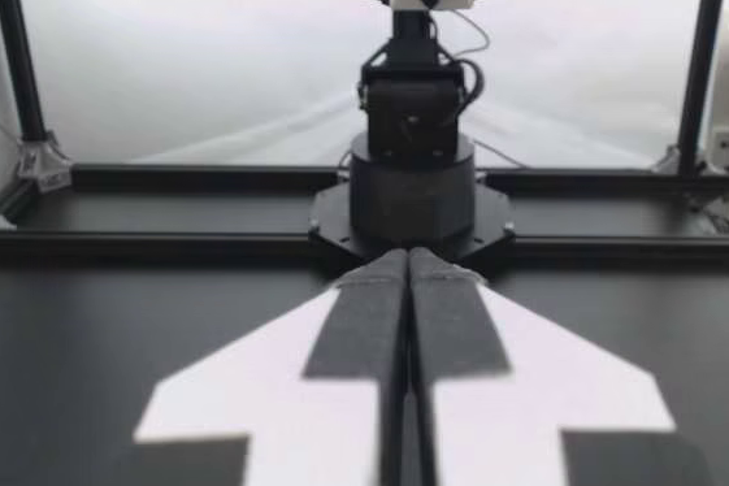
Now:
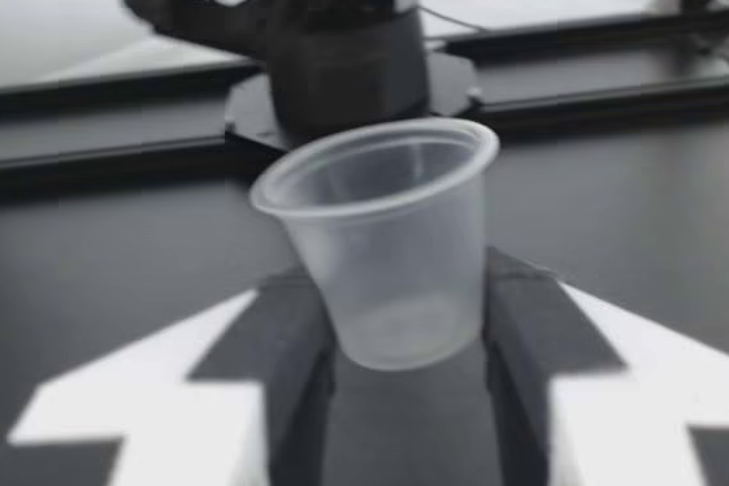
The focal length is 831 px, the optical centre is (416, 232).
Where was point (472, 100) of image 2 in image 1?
[506, 232]
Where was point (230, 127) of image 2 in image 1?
[315, 230]
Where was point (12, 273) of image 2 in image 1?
[146, 327]
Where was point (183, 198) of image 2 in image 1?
[276, 282]
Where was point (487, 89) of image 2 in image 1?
[519, 221]
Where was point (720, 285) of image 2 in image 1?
[679, 404]
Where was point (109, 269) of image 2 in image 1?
[222, 333]
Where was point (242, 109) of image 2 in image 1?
[325, 215]
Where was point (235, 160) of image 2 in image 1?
[315, 255]
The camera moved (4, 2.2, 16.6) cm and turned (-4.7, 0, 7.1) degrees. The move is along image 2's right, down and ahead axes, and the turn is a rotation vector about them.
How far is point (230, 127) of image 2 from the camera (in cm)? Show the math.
Same point in image 1: (315, 230)
Lens distortion: small
Corrected for the turn = (315, 230) rotated by (4.7, 0, -7.1) degrees = (311, 174)
Shift in x = 311 - 230 = 81 px
Pixels from centre = 311 - 416 = -105 px
Depth = (focal length × move right - pixels from centre × move ahead) / shift = (831 × 4 - (-105) × 16.6) / 81 = (3324 - (-1743)) / 81 = 5067 / 81 = 62.6 cm
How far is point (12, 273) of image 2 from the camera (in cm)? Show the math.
Same point in image 1: (146, 327)
Lens distortion: small
Corrected for the turn = (146, 327) rotated by (4.7, 0, -7.1) degrees = (158, 291)
Shift in x = 158 - 12 = 146 px
Pixels from centre = 158 - 416 = -258 px
Depth = (focal length × move right - pixels from centre × move ahead) / shift = (831 × 4 - (-258) × 16.6) / 146 = (3324 - (-4282.8)) / 146 = 7606.8 / 146 = 52.1 cm
